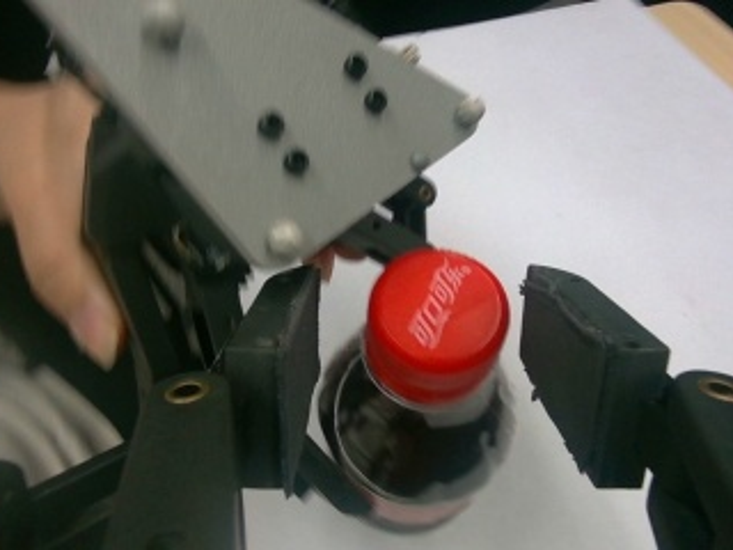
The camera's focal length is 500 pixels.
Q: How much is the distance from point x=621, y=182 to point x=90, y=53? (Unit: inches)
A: Around 15.6 inches.
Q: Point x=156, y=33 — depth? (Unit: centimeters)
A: Around 7.7 centimeters.
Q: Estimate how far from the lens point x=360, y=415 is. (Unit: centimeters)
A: Around 14.3 centimeters.
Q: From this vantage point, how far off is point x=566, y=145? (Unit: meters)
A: Around 0.407 meters.
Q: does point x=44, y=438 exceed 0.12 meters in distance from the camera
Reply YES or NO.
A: YES.
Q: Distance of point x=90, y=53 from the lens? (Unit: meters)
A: Around 0.074 meters.
